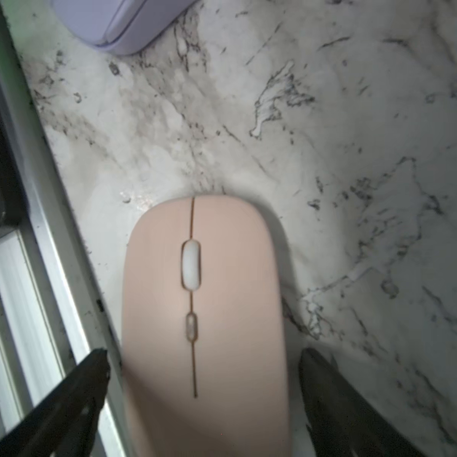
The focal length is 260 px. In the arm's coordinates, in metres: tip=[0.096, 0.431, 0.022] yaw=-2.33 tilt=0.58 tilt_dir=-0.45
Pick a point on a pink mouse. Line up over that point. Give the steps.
Pink mouse: at (204, 301)
Going straight down, the gripper lands at: (209, 371)
Gap right in the image ~ 0.000 m
Gap up in the image ~ 0.026 m
Image right, in the arm's axes = (cos(yaw), sin(yaw)) = (cos(-2.33), sin(-2.33)) = (-0.688, -0.725)
Image up, in the arm's axes = (-sin(yaw), cos(yaw)) = (0.725, -0.688)
Move = gap right * image right + gap up * image up = 0.000 * (-0.688, -0.725) + 0.026 * (0.725, -0.688) = (0.019, -0.018) m
Goal = tip + move = (0.096, 0.431) + (0.019, -0.018) = (0.115, 0.413) m
Length of the move = sqrt(0.019**2 + (-0.018)**2) = 0.026 m
Lined up before the move (within 0.02 m)? 0.026 >= 0.02, so no
